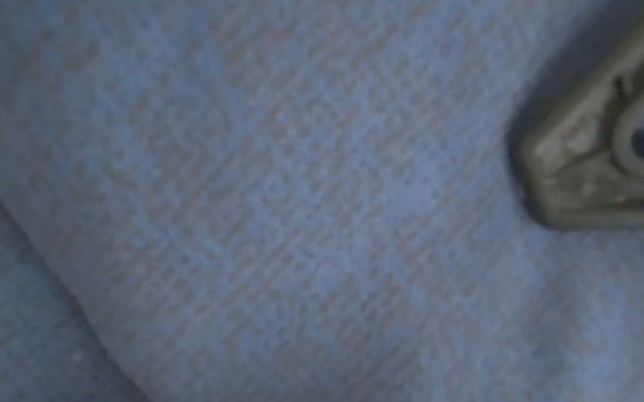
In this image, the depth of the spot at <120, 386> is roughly 8.5 centimeters.
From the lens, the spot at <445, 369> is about 8.6 centimeters away.
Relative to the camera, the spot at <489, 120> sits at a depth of 8.4 centimeters.
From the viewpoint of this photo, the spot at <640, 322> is 9.6 centimeters away.
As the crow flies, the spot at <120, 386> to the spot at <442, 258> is 5.7 centimeters.
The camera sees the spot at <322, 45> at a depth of 7.6 centimeters.
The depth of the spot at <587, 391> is 9.1 centimeters.
